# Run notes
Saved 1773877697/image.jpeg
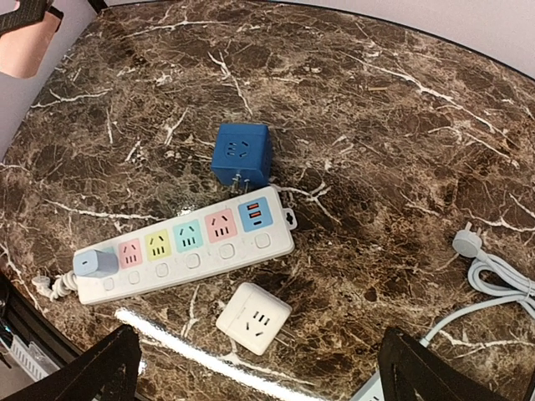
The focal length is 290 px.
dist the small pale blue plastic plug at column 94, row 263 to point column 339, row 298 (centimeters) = 28.7
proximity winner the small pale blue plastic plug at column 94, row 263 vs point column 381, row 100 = small pale blue plastic plug at column 94, row 263
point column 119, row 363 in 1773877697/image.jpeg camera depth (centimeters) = 7.7
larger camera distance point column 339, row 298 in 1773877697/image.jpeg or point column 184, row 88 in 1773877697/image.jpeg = point column 184, row 88 in 1773877697/image.jpeg
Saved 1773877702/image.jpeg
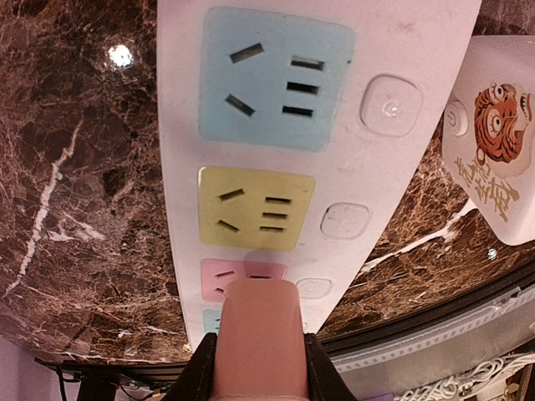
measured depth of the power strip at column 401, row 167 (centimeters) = 7.7
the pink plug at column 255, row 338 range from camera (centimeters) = 7.5
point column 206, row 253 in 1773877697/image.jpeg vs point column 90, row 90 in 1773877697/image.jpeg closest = point column 206, row 253 in 1773877697/image.jpeg
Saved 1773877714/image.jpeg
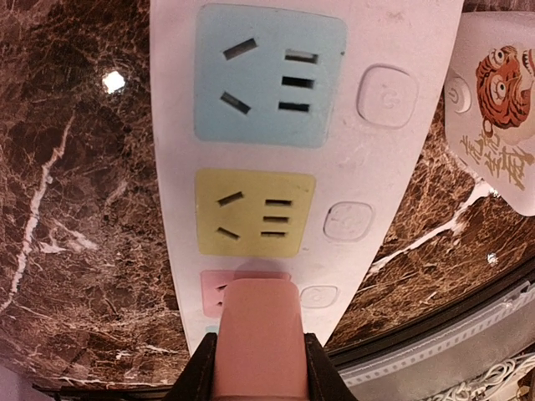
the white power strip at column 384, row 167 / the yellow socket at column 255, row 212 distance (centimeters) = 4.0
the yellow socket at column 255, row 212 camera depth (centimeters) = 8.3
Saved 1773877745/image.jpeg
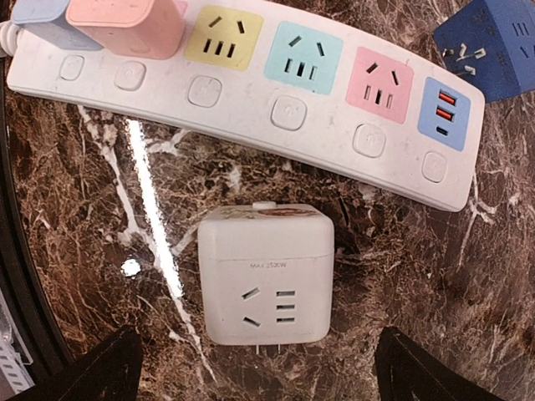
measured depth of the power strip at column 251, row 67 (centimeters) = 12.8
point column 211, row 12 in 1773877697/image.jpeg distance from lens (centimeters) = 49.9
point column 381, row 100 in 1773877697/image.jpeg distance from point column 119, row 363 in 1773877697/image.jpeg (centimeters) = 42.4
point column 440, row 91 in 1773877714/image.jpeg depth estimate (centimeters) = 6.1
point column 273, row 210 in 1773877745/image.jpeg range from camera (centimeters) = 13.7
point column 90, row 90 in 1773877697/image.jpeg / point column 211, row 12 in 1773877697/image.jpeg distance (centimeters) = 29.5
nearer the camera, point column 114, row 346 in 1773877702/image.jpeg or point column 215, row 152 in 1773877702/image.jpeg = point column 215, row 152 in 1773877702/image.jpeg
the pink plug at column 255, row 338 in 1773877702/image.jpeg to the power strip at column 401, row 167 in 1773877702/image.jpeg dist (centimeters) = 6.5
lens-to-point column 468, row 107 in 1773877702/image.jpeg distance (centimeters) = 7.4
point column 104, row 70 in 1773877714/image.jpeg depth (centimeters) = 8.4
